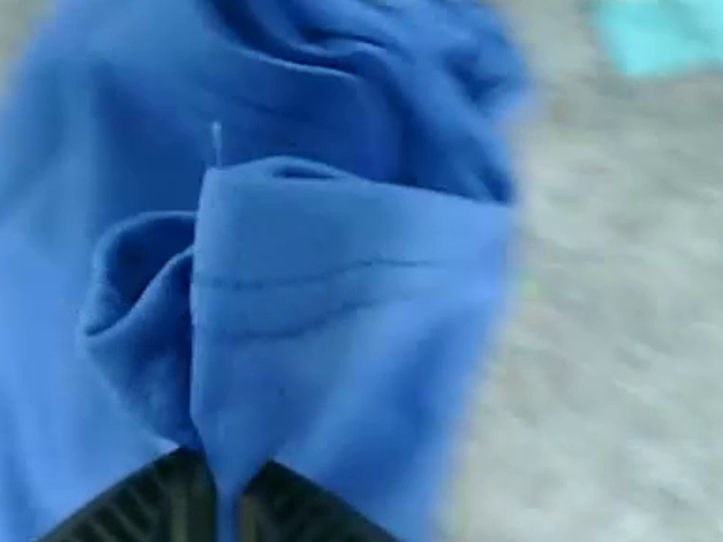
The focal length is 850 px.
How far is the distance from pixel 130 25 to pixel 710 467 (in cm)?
15.7

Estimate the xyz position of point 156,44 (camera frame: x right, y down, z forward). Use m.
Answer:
(-0.039, -0.043, 0.163)

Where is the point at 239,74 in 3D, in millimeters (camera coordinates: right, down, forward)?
(-23, -37, 163)

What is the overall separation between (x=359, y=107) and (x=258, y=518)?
8.1cm

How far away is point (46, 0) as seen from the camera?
180 millimetres

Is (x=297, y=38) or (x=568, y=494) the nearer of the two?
(x=297, y=38)

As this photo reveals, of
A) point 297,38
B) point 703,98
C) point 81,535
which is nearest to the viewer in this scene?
point 81,535

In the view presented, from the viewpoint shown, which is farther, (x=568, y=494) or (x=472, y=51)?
(x=568, y=494)

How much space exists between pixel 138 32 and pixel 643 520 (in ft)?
0.50

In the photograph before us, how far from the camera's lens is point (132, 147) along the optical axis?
6.61 inches

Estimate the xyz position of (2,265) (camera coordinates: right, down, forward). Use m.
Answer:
(-0.076, -0.001, 0.173)

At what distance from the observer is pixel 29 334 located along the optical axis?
175mm

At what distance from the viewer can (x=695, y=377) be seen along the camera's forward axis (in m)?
0.20

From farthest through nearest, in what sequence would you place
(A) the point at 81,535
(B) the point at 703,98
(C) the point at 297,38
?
(B) the point at 703,98
(C) the point at 297,38
(A) the point at 81,535

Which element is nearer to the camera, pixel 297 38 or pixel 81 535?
pixel 81 535

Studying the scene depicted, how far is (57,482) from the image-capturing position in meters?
0.18

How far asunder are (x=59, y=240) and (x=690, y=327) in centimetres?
13.6

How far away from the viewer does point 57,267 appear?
172 millimetres

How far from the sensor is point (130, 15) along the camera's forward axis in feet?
0.54

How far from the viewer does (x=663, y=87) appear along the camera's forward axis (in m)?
0.19

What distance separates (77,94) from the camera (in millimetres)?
166

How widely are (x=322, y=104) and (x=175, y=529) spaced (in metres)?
0.09

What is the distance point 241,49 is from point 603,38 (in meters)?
0.07
